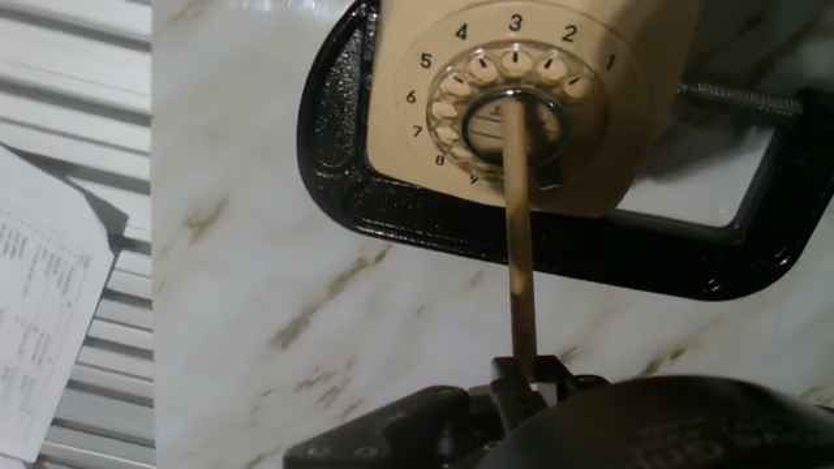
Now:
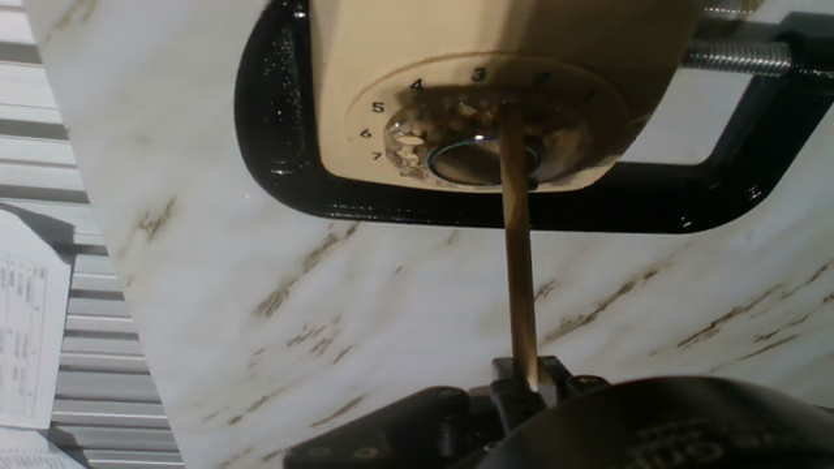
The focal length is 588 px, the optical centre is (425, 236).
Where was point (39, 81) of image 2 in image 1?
[143, 67]
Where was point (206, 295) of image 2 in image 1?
[230, 313]
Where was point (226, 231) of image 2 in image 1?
[264, 241]
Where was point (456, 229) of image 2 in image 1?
[482, 268]
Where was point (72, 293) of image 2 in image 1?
[105, 293]
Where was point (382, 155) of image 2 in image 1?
[422, 130]
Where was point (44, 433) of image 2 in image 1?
[29, 466]
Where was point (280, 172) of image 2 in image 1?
[327, 176]
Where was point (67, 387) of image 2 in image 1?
[67, 410]
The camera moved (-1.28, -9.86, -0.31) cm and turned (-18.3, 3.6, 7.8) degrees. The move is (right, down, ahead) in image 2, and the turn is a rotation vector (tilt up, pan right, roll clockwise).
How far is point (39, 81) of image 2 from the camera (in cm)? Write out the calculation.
Match in image 1: (143, 67)
Lens distortion: small
With the camera's turn undone = (143, 67) rotated by (18.3, -3.6, -7.8) degrees = (9, -122)
Disparity in y = -122 - 81 = -203 px
Pixels from centre = -122 - 236 = -358 px
Depth = (focal length * move down - pixels from centre * move ahead) / disparity = (588 * (-9.86) - (-358) * (-0.31)) / (-203) = (-5797.68 - 110.98) / (-203) = -5908.66 / (-203) = 29.1 cm
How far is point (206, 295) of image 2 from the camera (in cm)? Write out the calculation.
Match in image 1: (230, 313)
Lens distortion: small
With the camera's turn undone = (230, 313) rotated by (18.3, -3.6, -7.8) degrees = (187, 153)
Disparity in y = 153 - 295 = -142 px
Pixels from centre = 153 - 236 = -83 px
Depth = (focal length * move down - pixels from centre * move ahead) / disparity = (588 * (-9.86) - (-83) * (-0.31)) / (-142) = (-5797.68 - 25.73) / (-142) = -5823.41 / (-142) = 41.0 cm
